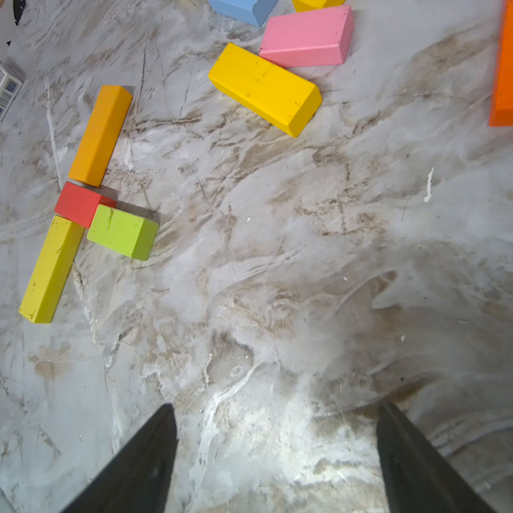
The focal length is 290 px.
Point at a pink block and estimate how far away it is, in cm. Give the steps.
Pixel: (308, 38)
Edges: (263, 39), (351, 34)
Size in the image = √((351 - 263)² + (39 - 34)²) = 88 px
Physical size ≈ 6.1 cm
Depth = focal length × physical size / size in the image = 290 × 6.1 / 88 = 20.1 cm
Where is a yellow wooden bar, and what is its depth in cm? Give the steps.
Pixel: (63, 239)
Edges: (35, 265), (67, 277)
Size in the image = √((67 - 35)² + (277 - 265)²) = 34 px
Physical size ≈ 3.1 cm
Depth = focal length × physical size / size in the image = 290 × 3.1 / 34 = 26.4 cm
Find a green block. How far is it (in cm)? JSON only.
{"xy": [122, 232], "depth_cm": 22.5}
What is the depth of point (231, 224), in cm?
20.2
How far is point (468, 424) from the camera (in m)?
0.128
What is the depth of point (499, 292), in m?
0.133
